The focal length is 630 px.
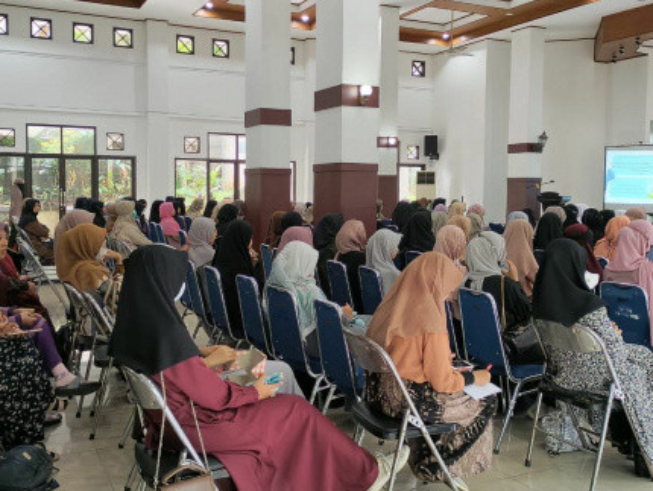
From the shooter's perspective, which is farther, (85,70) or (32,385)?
(85,70)

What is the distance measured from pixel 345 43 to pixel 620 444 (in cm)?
515

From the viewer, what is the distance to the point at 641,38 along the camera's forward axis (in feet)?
46.6

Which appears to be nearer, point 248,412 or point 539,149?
point 248,412

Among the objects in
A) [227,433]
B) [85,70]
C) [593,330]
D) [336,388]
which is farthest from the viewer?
[85,70]

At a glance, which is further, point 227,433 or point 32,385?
point 32,385

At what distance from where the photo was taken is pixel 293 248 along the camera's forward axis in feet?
14.3

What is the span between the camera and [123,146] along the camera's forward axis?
1527cm

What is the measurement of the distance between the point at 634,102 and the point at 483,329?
14800mm

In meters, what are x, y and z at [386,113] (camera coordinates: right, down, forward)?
(1.33, -2.93, 13.96)

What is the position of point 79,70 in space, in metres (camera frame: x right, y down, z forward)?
(-5.84, -4.13, 14.63)

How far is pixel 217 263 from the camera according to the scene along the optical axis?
5348 millimetres

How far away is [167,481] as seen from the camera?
2371 mm

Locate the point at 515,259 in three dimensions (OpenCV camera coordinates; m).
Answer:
(1.57, 0.11, 5.29)

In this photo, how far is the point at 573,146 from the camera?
1663cm

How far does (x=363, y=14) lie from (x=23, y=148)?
10.2 meters

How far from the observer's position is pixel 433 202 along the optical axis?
13.1m

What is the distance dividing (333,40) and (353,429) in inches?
191

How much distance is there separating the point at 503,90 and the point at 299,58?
5.56m

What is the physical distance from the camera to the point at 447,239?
4864 mm

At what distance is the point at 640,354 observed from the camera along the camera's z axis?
3561mm

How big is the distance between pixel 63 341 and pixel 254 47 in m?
5.63

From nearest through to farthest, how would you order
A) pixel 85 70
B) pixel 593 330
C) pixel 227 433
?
pixel 227 433 < pixel 593 330 < pixel 85 70
